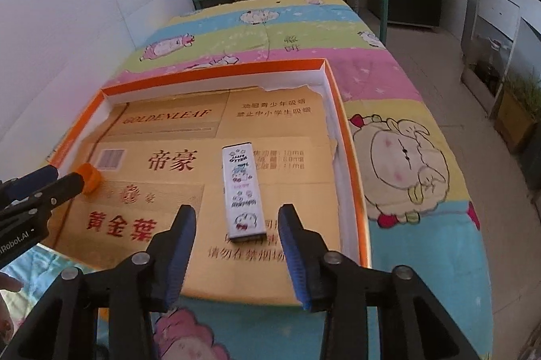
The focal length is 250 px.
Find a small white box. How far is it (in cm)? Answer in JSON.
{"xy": [244, 213], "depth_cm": 16.1}
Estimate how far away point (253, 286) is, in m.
0.137
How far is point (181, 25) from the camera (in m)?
0.560
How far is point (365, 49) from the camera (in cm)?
31.1
